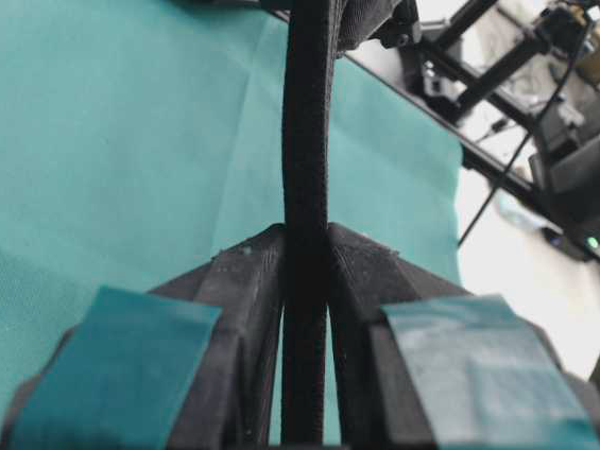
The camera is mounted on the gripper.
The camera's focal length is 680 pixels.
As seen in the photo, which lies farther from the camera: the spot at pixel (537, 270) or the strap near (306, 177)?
the spot at pixel (537, 270)
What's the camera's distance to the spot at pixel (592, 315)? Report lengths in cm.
297.9 cm
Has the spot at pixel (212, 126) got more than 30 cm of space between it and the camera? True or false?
true
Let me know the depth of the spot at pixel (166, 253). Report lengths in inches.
15.2 in
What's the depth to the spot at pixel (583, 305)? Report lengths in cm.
298.8 cm
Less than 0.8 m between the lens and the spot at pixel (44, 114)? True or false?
true
